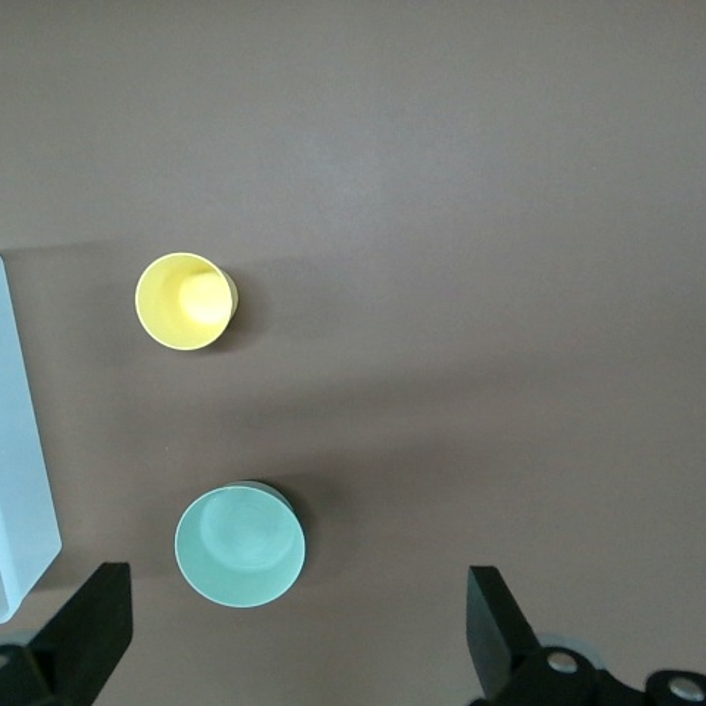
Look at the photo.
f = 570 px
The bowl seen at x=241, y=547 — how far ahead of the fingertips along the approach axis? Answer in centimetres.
37.8 cm
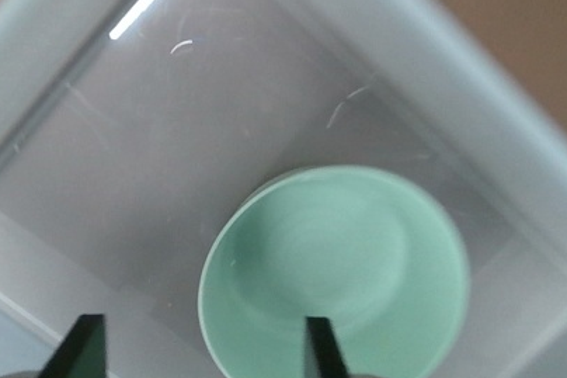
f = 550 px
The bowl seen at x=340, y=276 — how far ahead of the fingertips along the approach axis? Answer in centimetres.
11.2 cm
